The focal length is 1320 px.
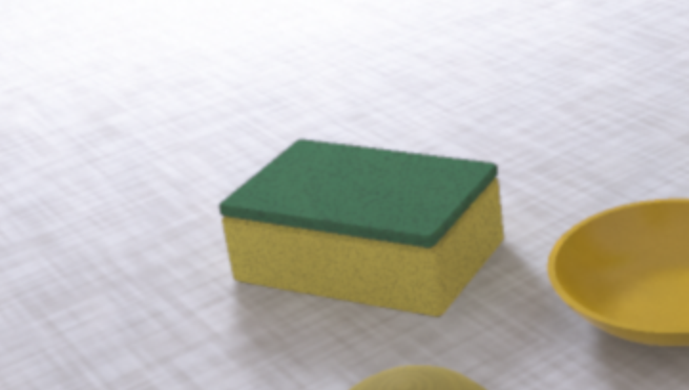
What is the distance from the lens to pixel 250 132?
73.4 cm

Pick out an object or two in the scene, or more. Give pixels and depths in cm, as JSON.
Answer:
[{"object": "sponge", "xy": [365, 224], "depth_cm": 54.2}, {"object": "bowl", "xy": [676, 270], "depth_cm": 54.2}]

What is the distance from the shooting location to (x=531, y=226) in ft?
1.969

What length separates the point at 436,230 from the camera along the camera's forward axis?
530 millimetres

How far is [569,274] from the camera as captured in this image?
1.748 feet

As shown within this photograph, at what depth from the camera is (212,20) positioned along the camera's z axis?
2.974 ft

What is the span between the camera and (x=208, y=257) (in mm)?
618

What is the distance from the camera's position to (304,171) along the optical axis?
593 millimetres
